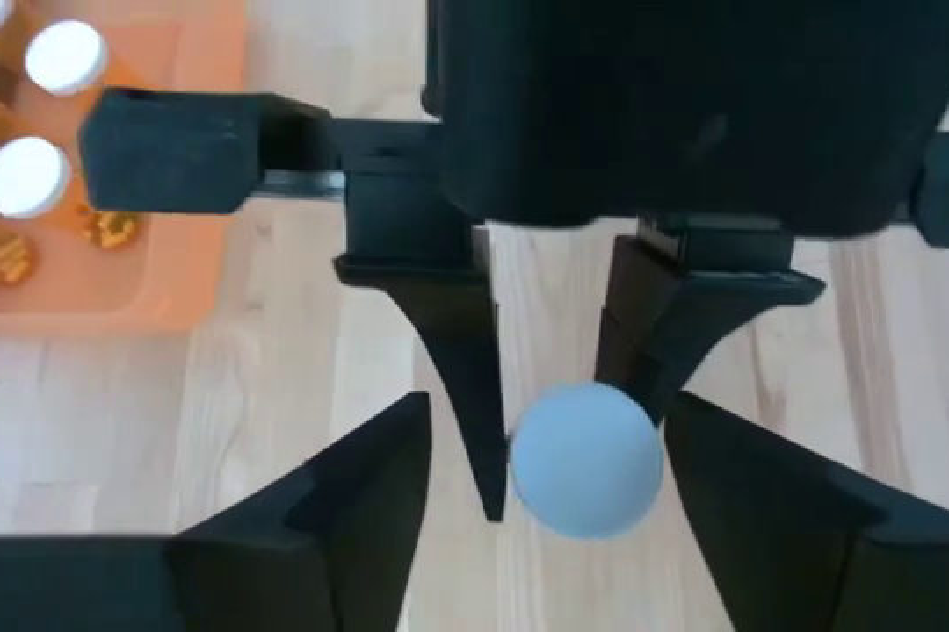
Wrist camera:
(1) Would the orange bin at x=166, y=280 get closer to the centre if the camera's view shifted right? Answer in JSON.
Solution: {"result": "no"}
(2) To shift the view from the round white cap at x=587, y=453 toward the bottle at x=32, y=186, should the camera pan left or right? Answer in JSON.
Solution: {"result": "left"}
(3) To bring the bottle at x=32, y=186 into the middle of the view after focusing on the round white cap at x=587, y=453, should I tell the operator to pan left or right? Answer in JSON.
Solution: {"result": "left"}
